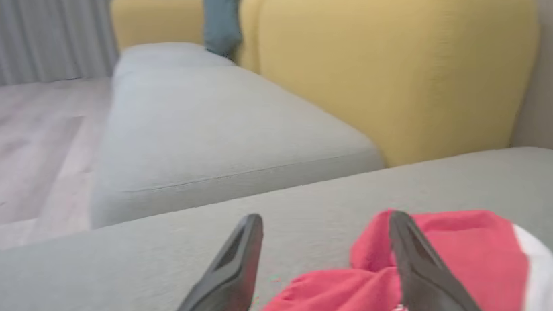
Is the spot at pixel (x=9, y=142) more than 80cm from where the picture was taken? Yes or no? Answer: yes
Which is the more faraway one, the teal pillow seen at (x=223, y=6) or the yellow backrest seen at (x=398, y=58)? Answer: the teal pillow
Which is the far one, the spot at pixel (x=399, y=97) or the spot at pixel (x=107, y=291)? Answer: the spot at pixel (x=399, y=97)
